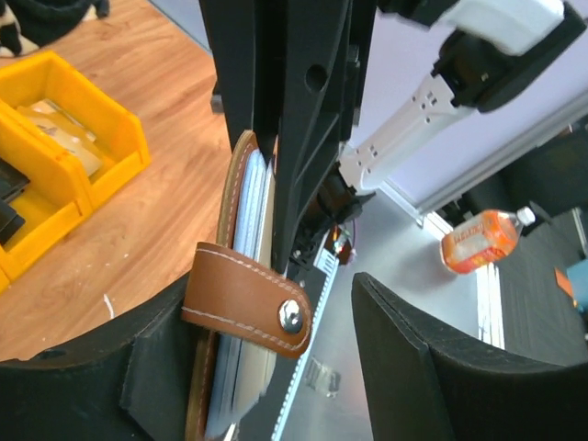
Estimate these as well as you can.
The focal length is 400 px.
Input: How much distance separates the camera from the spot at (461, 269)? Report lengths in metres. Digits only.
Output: 0.923
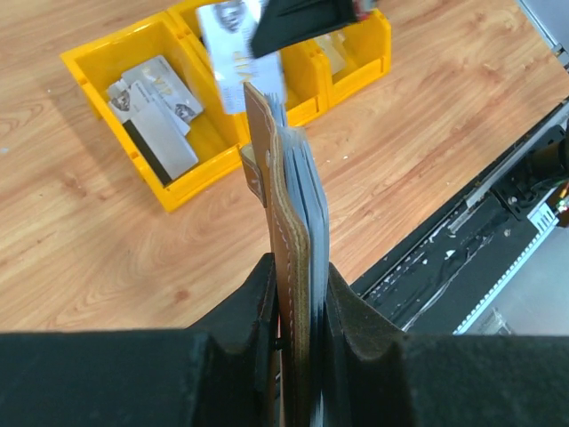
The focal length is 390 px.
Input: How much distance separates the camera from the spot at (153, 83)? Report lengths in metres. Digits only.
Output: 0.459
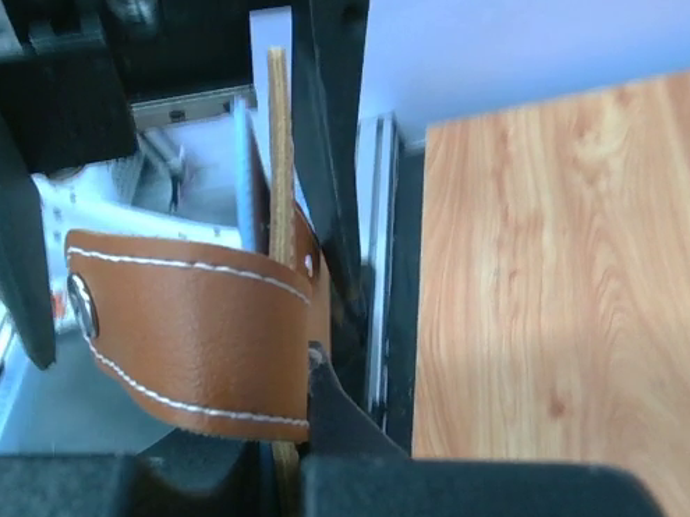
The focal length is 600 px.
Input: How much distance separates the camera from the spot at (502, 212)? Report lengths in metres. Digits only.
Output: 0.593
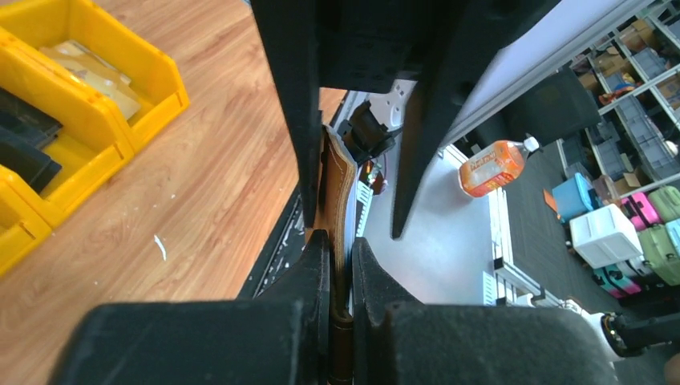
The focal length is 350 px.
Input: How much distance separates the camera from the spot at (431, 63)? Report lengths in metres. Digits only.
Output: 0.132
